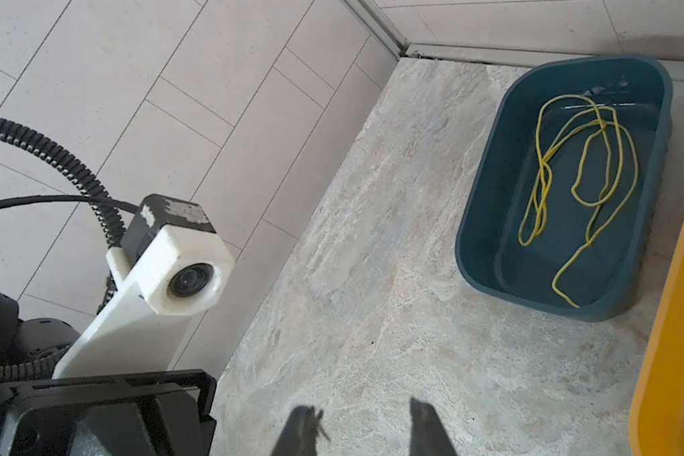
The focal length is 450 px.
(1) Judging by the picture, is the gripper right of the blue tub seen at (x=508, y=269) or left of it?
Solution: left
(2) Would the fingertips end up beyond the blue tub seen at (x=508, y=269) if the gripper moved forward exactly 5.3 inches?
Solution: no
